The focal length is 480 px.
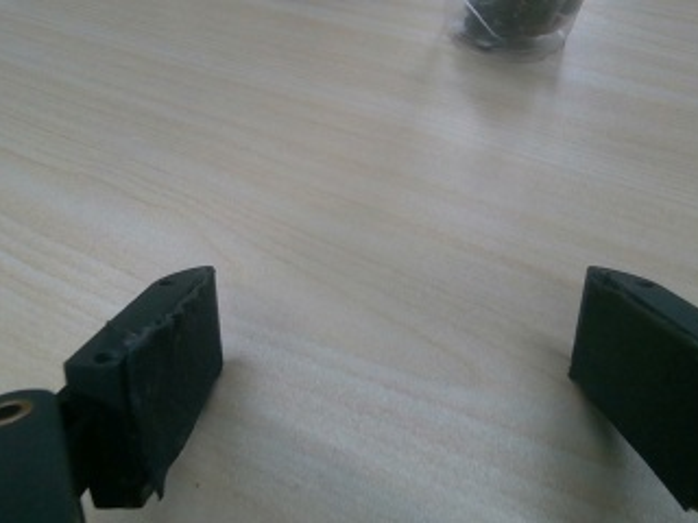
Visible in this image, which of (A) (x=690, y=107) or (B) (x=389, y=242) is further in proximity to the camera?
(A) (x=690, y=107)

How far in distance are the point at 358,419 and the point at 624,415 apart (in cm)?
4.8

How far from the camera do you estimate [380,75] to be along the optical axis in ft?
0.574

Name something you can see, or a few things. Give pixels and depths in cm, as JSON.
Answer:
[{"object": "cup", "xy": [518, 22], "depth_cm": 17.3}]

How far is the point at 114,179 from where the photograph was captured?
0.141m

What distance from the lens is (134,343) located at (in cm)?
6.3

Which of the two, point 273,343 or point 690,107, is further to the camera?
point 690,107

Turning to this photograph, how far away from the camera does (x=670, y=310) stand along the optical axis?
70 mm

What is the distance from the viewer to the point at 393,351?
0.107 metres

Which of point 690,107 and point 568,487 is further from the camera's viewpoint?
point 690,107

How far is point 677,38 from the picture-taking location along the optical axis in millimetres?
192

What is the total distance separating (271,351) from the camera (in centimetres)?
10.7

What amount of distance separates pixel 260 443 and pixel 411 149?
0.098m

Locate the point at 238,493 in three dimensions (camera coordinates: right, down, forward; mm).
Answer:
(-21, 44, 89)

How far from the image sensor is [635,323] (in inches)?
2.86

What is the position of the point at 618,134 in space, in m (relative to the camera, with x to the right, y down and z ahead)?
(0.089, -0.042, 0.154)

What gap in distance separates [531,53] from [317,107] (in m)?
0.087

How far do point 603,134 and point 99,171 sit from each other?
16.0cm
